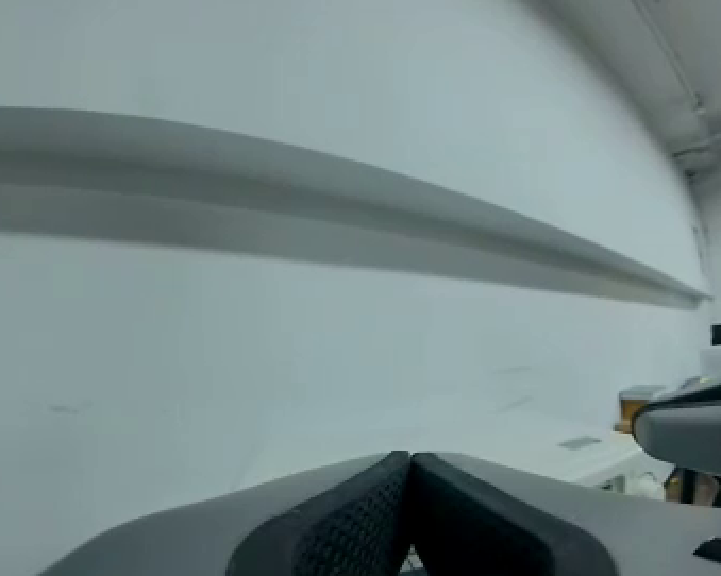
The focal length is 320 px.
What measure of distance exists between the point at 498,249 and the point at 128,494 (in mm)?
1044

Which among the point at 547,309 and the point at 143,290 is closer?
the point at 143,290

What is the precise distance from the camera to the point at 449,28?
0.779m

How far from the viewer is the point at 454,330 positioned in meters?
0.781

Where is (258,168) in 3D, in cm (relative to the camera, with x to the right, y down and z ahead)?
(-18.5, -21.2, 55.5)

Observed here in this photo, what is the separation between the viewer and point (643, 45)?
139.9cm

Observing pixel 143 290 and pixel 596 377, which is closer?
pixel 143 290

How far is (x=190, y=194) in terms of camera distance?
561 mm

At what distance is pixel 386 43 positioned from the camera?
0.644 meters

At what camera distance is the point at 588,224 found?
93.7 cm

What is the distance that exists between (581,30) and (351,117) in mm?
2131

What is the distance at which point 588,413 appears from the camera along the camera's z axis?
1.027m

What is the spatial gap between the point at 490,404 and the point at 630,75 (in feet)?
8.960

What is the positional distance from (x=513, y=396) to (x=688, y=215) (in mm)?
3322

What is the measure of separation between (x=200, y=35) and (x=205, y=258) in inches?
15.53

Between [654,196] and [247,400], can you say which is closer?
[247,400]

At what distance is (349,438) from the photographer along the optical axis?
0.616m

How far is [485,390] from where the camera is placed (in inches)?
31.43

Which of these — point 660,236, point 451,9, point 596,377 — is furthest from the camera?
point 660,236

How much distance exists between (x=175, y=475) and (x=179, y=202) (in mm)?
474

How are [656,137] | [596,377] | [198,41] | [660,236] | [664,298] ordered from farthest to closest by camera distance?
[656,137] → [664,298] → [660,236] → [596,377] → [198,41]

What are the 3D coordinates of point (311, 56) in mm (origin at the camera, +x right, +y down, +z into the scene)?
(-103, -443, 546)

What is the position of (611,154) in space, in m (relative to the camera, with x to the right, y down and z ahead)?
(1.211, -0.677, 1.239)
